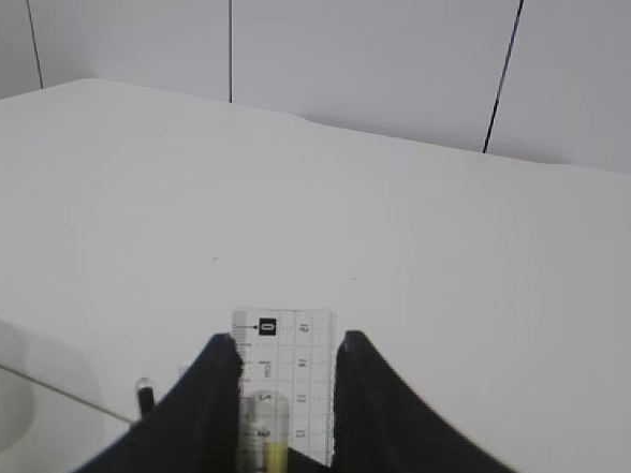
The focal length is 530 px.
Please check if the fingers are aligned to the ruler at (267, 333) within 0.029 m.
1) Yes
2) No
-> 1
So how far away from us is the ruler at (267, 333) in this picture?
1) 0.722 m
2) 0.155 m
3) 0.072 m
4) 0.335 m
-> 2
